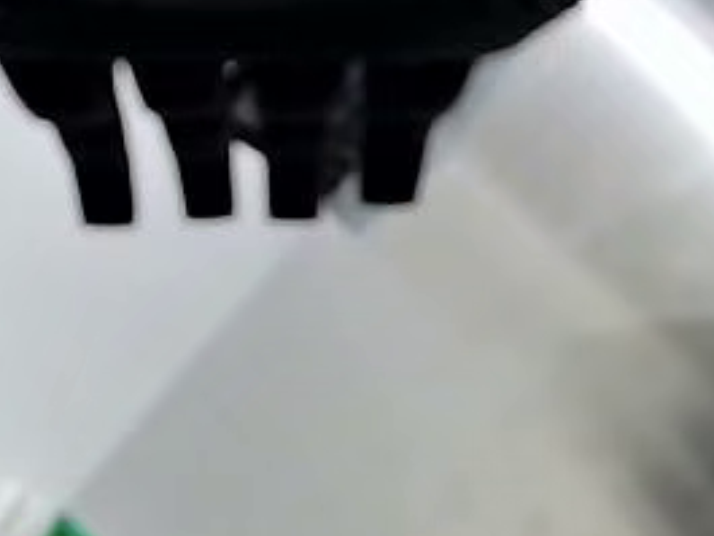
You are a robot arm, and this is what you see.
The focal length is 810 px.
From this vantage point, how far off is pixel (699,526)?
About 6 inches
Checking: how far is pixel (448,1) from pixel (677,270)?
About 6 inches
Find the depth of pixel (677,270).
About 7 inches
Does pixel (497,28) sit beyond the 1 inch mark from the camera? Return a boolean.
True
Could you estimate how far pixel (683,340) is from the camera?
About 7 inches
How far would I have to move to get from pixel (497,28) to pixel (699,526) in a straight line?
About 4 inches
